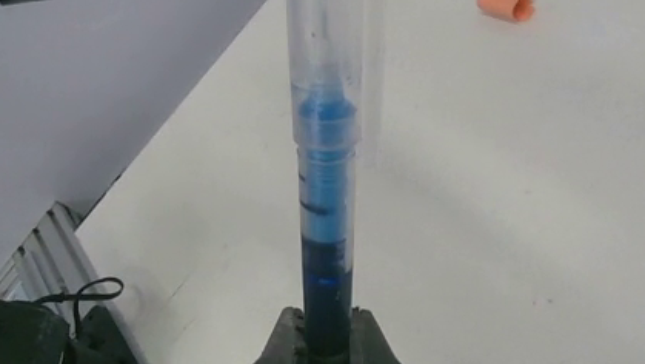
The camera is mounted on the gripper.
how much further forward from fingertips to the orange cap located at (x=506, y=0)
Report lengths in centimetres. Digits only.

36.8

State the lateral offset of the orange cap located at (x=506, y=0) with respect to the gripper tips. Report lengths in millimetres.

right: 132

